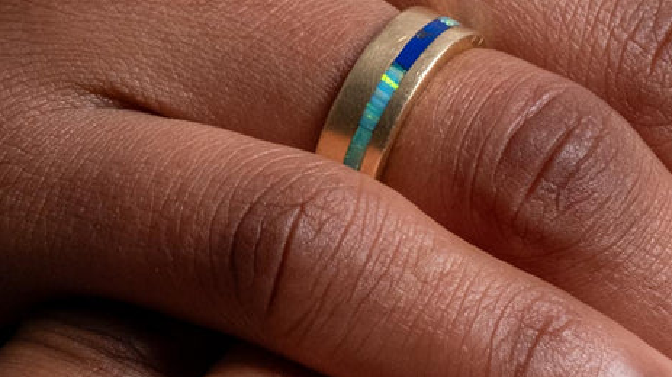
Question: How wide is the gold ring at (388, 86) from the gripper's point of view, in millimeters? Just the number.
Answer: 7

